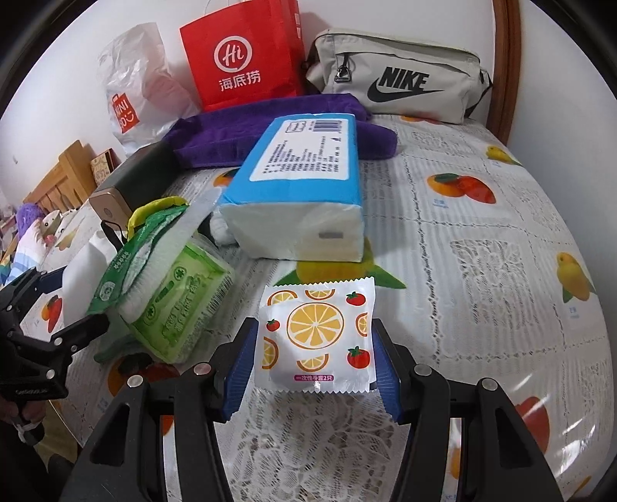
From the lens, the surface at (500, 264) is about fifteen centimetres away.
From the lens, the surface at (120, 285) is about eleven centimetres away.
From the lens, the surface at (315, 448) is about nine centimetres away.
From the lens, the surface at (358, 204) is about thirteen centimetres away.
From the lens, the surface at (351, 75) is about thirty-three centimetres away.
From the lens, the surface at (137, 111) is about thirty-three centimetres away.
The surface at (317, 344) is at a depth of eleven centimetres.
